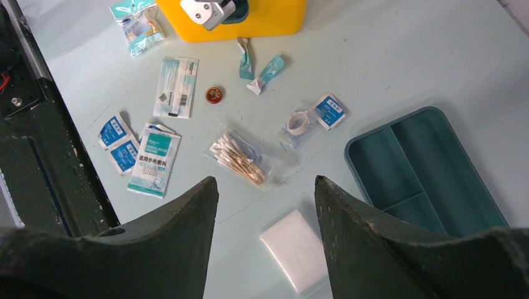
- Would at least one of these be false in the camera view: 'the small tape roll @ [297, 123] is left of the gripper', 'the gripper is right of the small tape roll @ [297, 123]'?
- yes
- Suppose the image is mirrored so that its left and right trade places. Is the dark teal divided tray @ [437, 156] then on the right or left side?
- left
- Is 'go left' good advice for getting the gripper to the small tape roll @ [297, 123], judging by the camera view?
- no
